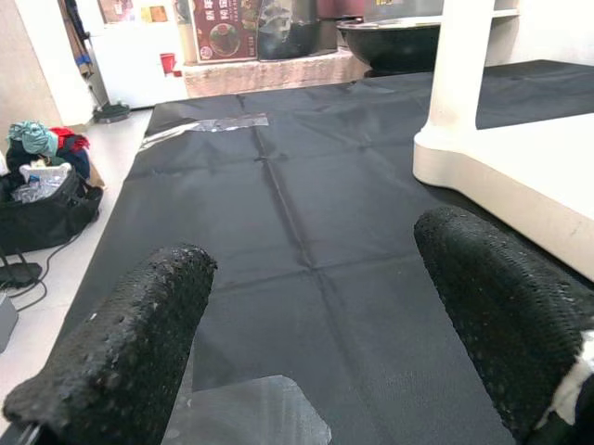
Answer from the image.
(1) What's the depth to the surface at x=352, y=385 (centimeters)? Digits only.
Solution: 17.5
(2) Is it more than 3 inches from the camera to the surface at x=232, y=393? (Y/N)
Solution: Y
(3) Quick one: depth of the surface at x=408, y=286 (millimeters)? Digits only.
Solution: 229
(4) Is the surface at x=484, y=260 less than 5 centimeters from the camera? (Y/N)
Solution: N
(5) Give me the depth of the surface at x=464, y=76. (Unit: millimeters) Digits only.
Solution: 292
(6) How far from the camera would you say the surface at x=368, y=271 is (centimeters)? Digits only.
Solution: 24.4
